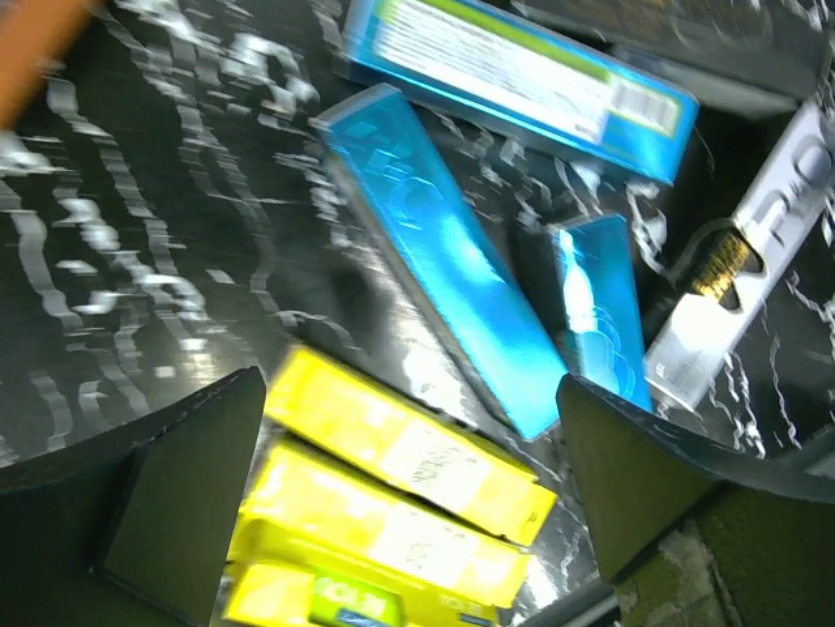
* **approx. length of the blue carton at (398, 183):** 7.5 in.
* **the blue carton at (398, 183) distance from lens:** 9.3 in.
